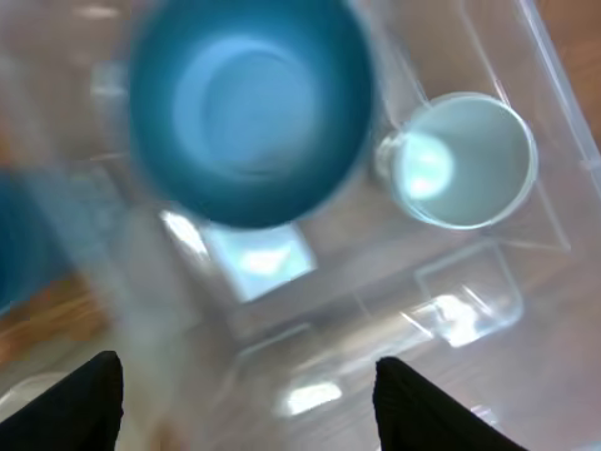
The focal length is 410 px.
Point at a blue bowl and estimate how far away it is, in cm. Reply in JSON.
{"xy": [251, 105], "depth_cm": 31.1}
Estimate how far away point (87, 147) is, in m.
0.36
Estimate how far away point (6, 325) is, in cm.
39.7
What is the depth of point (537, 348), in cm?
35.2
